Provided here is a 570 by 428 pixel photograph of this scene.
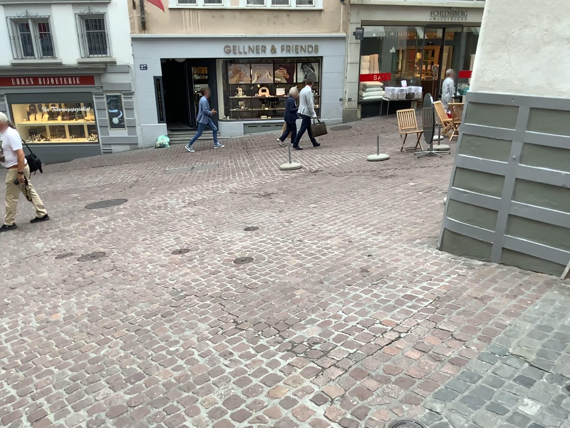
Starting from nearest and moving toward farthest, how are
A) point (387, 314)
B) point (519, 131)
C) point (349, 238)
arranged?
1. point (387, 314)
2. point (519, 131)
3. point (349, 238)

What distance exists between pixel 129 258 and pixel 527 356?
381cm

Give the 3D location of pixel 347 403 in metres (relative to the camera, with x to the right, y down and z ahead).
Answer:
(0.33, 0.92, 2.30)

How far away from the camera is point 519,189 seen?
362cm

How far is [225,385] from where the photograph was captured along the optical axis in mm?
2562

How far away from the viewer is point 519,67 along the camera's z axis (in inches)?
139

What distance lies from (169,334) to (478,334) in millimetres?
1974

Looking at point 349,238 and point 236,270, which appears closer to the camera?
point 236,270

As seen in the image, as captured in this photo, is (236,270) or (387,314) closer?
(387,314)

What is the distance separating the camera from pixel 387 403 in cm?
226

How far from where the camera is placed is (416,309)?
3.12 metres

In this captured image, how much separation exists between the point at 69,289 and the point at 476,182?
370cm

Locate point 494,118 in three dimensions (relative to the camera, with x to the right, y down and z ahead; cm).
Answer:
(169, -76, 372)

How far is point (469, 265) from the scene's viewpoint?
3764 mm

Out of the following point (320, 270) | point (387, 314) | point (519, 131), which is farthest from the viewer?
point (320, 270)

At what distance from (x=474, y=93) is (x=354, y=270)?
5.72ft

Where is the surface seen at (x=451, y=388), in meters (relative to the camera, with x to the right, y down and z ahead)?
(0.84, 0.85, 2.30)

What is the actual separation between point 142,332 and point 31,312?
1256 millimetres

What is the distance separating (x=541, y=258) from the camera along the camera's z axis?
11.6ft

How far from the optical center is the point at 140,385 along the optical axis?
2658 millimetres

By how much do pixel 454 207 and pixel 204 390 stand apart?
268 cm

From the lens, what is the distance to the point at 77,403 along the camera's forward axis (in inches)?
101

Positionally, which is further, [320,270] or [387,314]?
[320,270]
